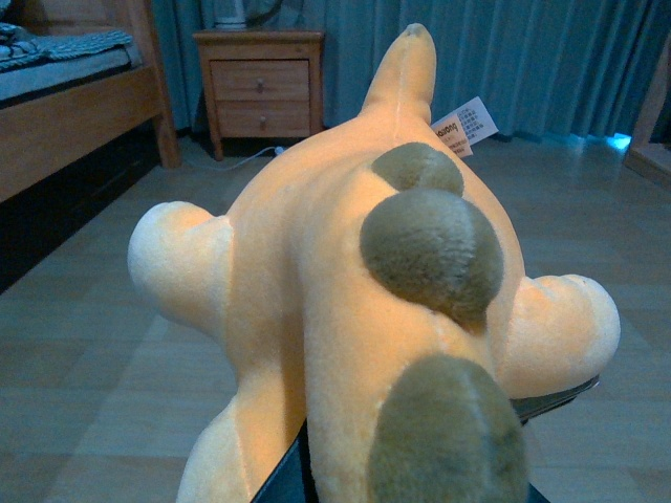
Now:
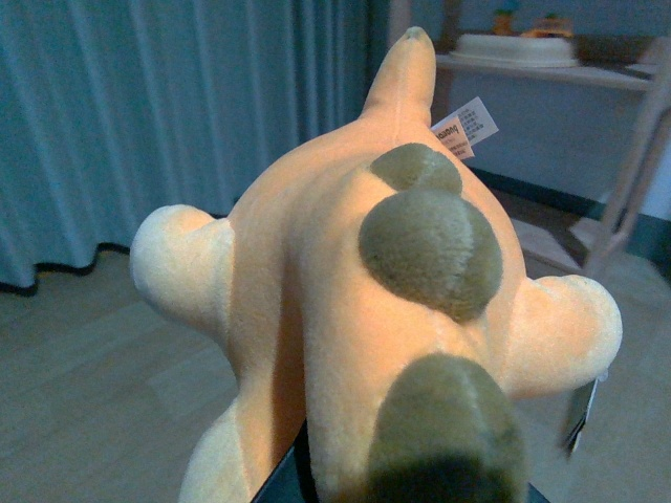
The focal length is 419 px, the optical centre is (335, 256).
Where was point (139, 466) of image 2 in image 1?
[139, 465]
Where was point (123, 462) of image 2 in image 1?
[122, 461]
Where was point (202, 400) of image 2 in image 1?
[202, 399]
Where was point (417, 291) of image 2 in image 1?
moved
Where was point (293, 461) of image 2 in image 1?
on the gripper
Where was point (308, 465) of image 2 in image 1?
on the gripper
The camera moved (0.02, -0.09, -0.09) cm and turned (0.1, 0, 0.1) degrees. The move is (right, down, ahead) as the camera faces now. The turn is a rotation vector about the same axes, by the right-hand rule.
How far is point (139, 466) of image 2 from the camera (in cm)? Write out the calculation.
Match in image 1: (139, 465)
Lens distortion: small
Corrected for the turn = (139, 465) rotated by (-0.1, 0, -0.1) degrees = (139, 466)
Disparity in x = 139 - 139 = 0 px, too small to triangulate
Depth ≈ 64.5 cm
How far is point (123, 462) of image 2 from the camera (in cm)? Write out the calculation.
Match in image 1: (122, 461)
Lens distortion: small
Corrected for the turn = (122, 461) rotated by (-0.1, 0, -0.1) degrees = (122, 462)
Disparity in x = 122 - 123 = -1 px, too small to triangulate
Depth ≈ 65.1 cm
